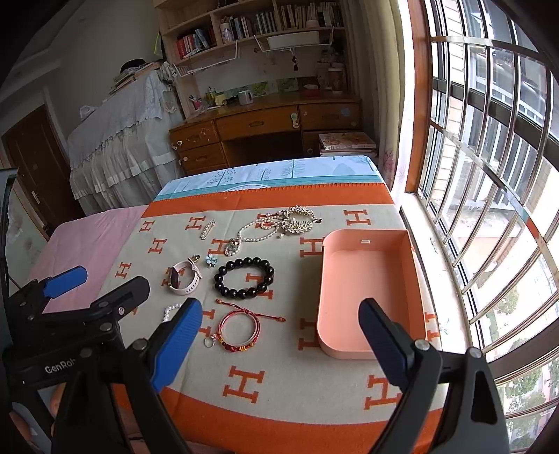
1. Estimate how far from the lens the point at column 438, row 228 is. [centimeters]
Around 73.0 centimeters.
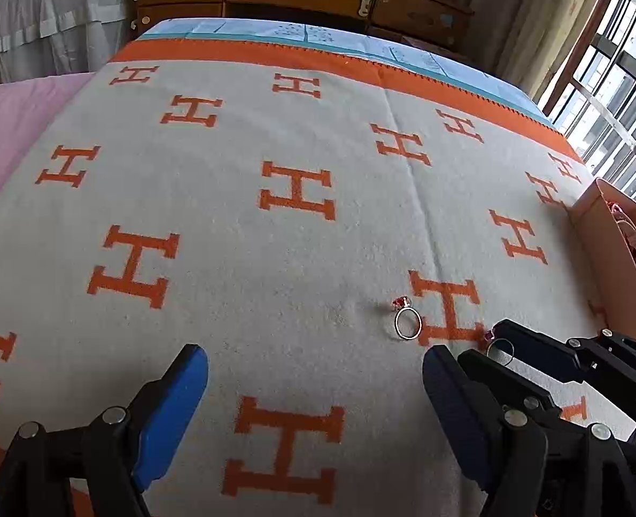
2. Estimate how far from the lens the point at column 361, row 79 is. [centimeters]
Around 31.8 centimeters.
